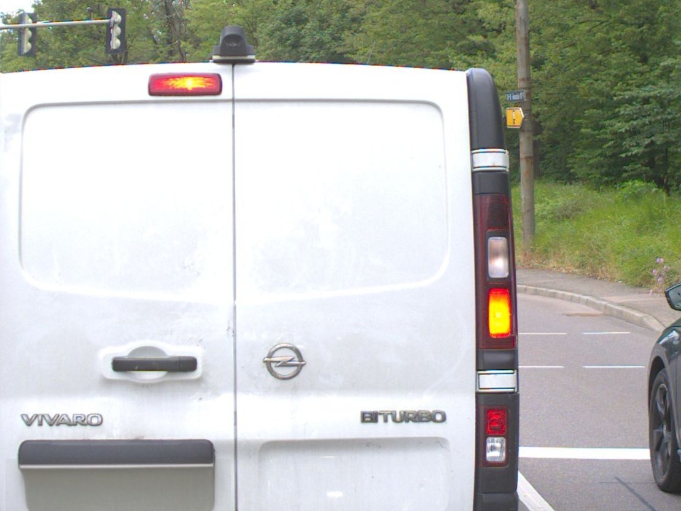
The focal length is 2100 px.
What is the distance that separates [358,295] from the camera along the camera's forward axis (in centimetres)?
656

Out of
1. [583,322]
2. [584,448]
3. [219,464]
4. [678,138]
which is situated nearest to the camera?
[219,464]

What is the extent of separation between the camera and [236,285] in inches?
257

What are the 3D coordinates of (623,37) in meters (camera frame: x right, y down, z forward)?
(5.89, -4.51, 43.90)

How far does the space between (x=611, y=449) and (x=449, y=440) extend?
6.34 m

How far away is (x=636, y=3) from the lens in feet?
147

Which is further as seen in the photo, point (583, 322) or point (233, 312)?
point (583, 322)

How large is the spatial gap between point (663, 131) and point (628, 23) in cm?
253

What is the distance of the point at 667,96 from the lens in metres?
41.5

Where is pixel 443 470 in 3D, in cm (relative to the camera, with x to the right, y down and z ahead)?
(32, 67, 663)

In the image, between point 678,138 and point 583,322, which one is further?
point 678,138

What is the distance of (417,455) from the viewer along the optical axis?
659 centimetres

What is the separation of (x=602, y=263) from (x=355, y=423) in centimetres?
2683

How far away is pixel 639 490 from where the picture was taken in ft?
36.0

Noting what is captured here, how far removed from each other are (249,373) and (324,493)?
44 cm

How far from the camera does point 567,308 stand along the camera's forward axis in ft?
88.7

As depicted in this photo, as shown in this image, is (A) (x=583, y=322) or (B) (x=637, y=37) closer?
(A) (x=583, y=322)

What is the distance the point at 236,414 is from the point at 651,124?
119ft

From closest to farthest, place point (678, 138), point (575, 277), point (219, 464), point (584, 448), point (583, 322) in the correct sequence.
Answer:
point (219, 464) → point (584, 448) → point (583, 322) → point (575, 277) → point (678, 138)

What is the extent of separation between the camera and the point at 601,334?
2233 centimetres

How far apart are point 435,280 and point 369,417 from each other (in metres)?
0.48

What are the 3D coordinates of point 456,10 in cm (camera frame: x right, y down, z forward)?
(380, -801, 6902)

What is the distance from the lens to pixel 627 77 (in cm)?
4337
